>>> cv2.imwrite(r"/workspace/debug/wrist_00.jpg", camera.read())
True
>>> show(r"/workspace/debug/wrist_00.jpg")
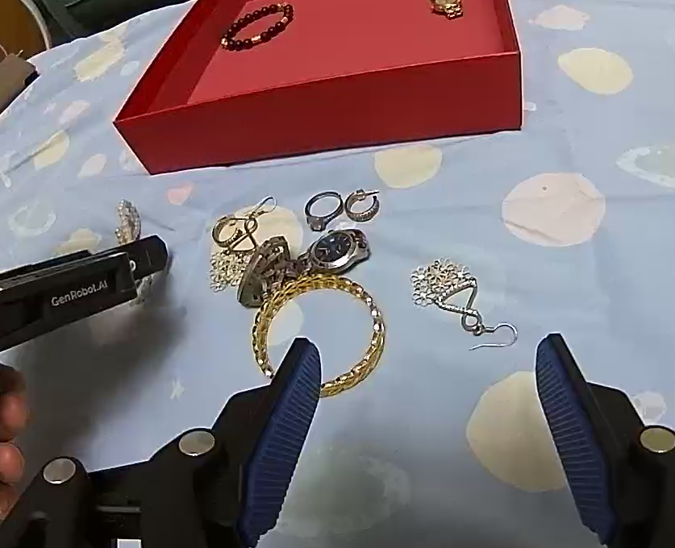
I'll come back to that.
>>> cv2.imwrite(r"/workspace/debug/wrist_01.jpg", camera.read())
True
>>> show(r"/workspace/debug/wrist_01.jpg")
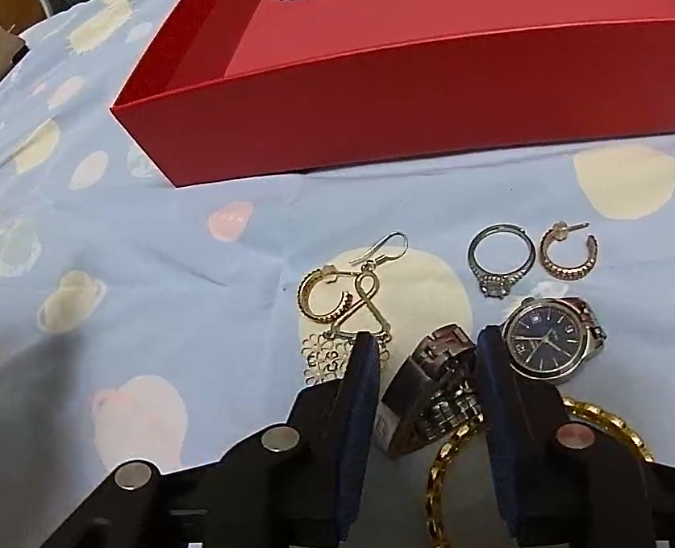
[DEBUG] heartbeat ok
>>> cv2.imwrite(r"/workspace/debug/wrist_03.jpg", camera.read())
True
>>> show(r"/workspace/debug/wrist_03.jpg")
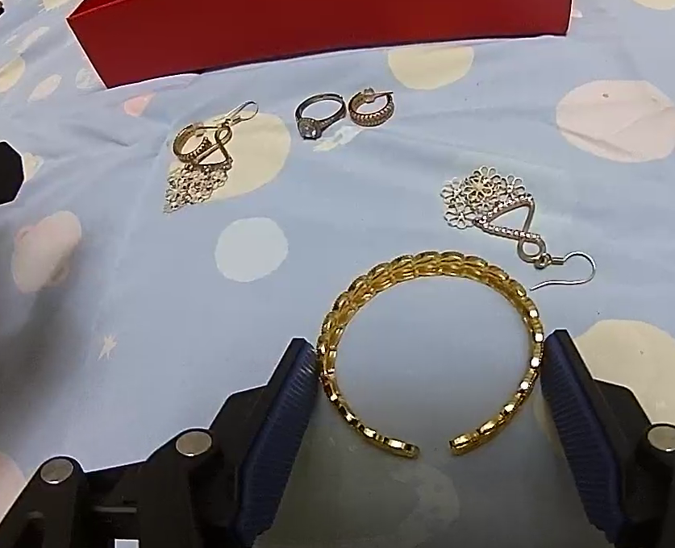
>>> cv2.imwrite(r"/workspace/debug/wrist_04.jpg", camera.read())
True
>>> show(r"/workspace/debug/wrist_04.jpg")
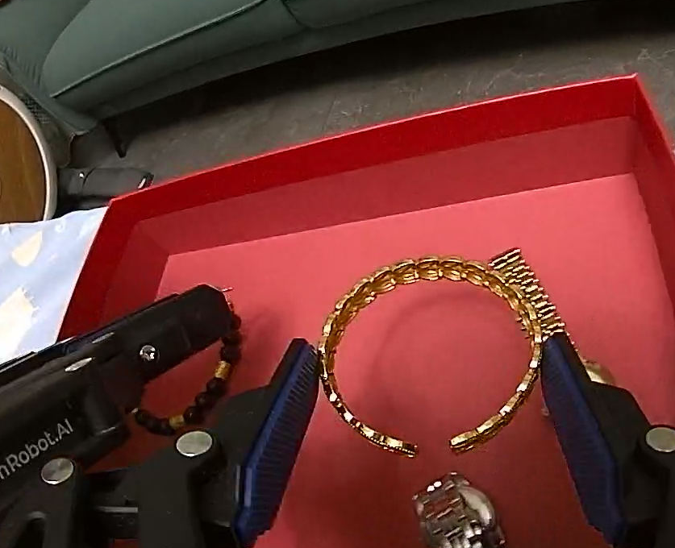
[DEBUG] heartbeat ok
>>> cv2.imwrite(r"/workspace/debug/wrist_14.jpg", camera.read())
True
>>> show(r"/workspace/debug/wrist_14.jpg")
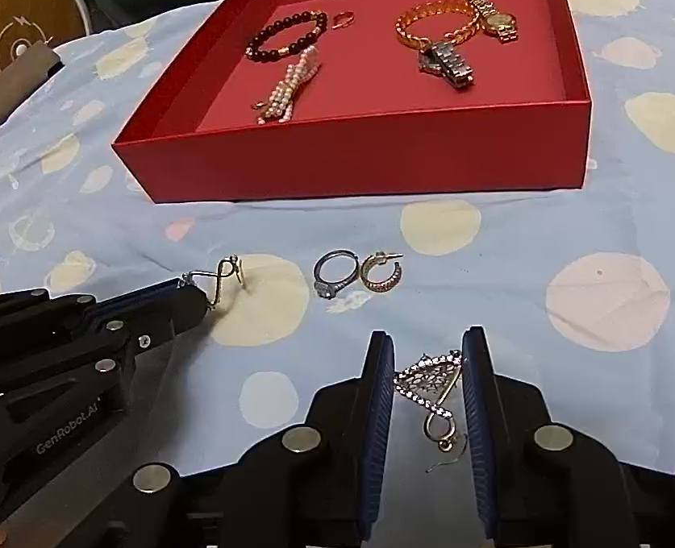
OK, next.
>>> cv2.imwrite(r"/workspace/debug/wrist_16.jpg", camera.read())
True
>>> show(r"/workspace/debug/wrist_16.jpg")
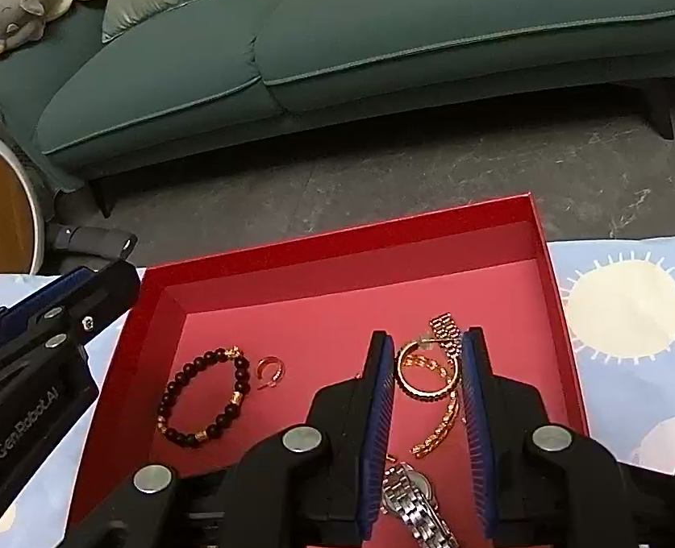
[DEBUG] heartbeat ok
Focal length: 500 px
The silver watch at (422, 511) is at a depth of 187mm.
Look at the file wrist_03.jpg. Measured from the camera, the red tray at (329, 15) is 191mm away.
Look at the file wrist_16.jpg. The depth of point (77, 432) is 313mm.
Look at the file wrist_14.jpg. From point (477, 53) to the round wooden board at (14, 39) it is 1226mm.
